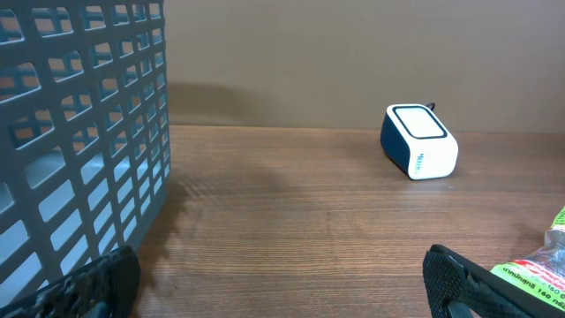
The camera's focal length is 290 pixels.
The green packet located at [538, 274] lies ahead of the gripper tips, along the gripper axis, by 13 centimeters.
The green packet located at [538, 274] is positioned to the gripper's right.
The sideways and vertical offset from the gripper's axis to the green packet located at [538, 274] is 25 centimeters to the right and 15 centimeters down.
